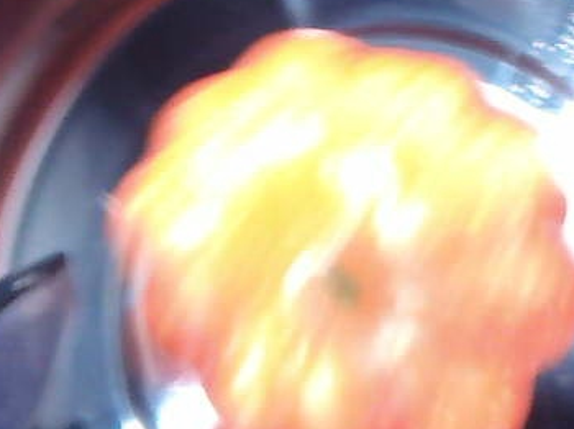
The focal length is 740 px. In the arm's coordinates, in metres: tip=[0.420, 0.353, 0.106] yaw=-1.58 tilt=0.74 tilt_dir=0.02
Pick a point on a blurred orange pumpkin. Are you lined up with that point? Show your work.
Blurred orange pumpkin: pixel (351, 264)
Going straight down, the gripper lands at: (330, 272)
Error right in the picture ~ 0.003 m
Error up in the picture ~ -0.003 m
Picture right, in the arm's axes = (cos(yaw), sin(yaw)) = (cos(-1.58), sin(-1.58)) = (-0.009, -1.000)
Picture up, in the arm's axes = (-sin(yaw), cos(yaw)) = (1.000, -0.009)
Move = error right * picture right + error up * picture up = 0.003 * (-0.009, -1.000) + (-0.003) * (1.000, -0.009) = (-0.003, -0.003) m
New position = tip + move = (0.420, 0.353) + (-0.003, -0.003) = (0.417, 0.350) m
Distance to move = sqrt((-0.003)**2 + (-0.003)**2) = 0.004 m
Lined up (within 0.02 m)? 0.004 < 0.02, so yes
